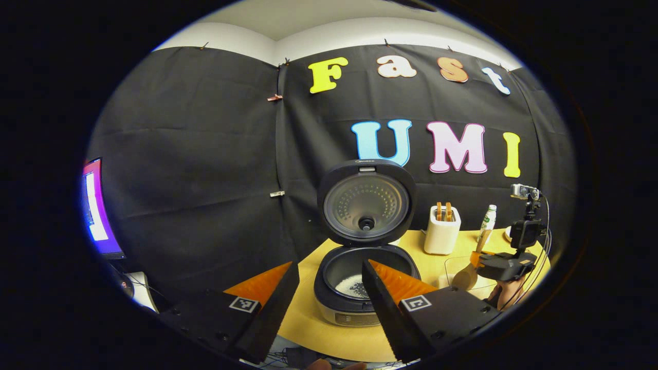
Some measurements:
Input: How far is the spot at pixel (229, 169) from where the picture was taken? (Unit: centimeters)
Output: Approximately 71.7cm
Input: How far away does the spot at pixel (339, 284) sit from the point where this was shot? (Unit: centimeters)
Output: Approximately 38.1cm
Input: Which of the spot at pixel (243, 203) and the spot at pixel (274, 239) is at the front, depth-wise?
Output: The spot at pixel (243, 203)
